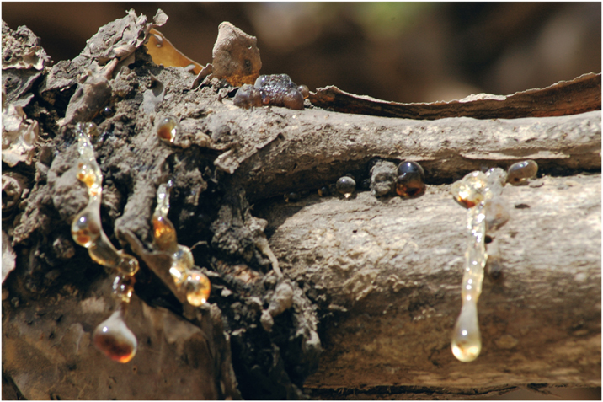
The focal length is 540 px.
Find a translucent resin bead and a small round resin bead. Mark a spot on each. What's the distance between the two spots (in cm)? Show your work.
Translucent resin bead: at (466, 335), depth ≈ 10.8 cm
Small round resin bead: at (115, 339), depth ≈ 10.7 cm
Offset in the image plane ≈ 7.0 cm
Depth offset = 10.8 - 10.7 = 0.1 cm
Straight-line distance = √(offset in the image plane² + depth offset²) = √(7.0² + 0.1²) = 7.0 cm
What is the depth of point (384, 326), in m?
0.117
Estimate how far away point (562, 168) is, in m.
0.128
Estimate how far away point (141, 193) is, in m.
0.115
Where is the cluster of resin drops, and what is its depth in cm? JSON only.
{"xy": [124, 261], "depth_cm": 11.1}
